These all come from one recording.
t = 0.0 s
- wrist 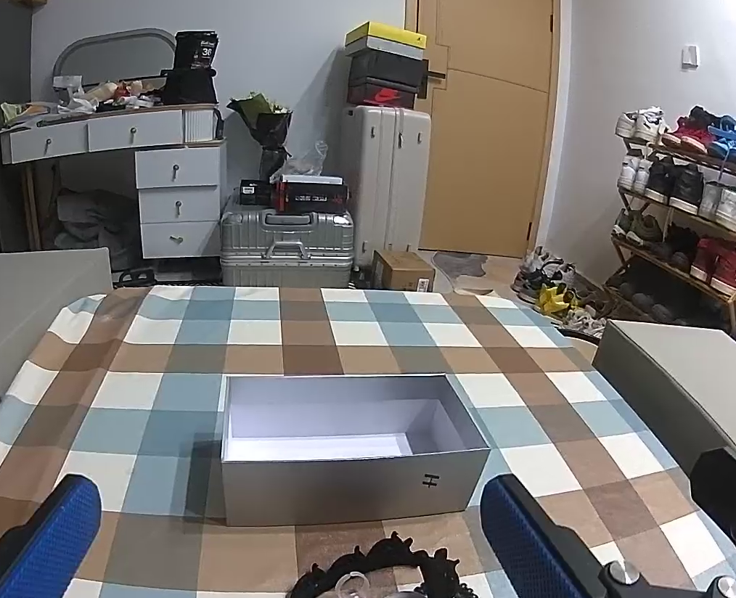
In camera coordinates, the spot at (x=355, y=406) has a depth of 35.9cm.
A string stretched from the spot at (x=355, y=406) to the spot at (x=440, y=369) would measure 17.1cm.
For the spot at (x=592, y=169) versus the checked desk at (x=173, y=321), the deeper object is the spot at (x=592, y=169).
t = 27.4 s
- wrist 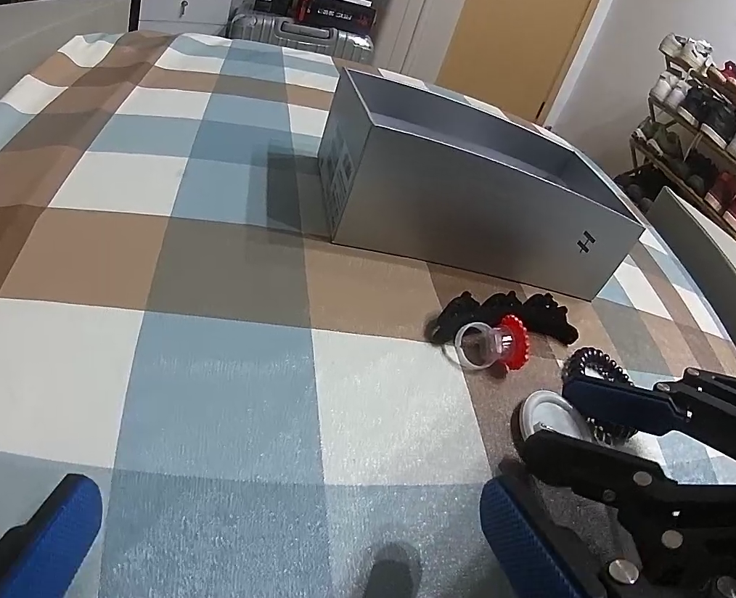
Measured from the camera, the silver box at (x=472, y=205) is 20.9cm away.
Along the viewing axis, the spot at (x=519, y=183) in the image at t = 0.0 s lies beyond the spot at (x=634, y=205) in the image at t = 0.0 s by 75.0cm.
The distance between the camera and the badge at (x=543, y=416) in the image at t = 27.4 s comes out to 17.6cm.
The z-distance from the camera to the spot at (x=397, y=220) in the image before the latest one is 181.9cm.
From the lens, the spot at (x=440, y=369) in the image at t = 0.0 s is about 50.2cm away.
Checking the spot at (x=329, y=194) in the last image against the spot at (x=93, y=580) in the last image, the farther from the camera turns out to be the spot at (x=329, y=194) in the last image.
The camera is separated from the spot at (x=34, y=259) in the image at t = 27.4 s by 14.7cm.
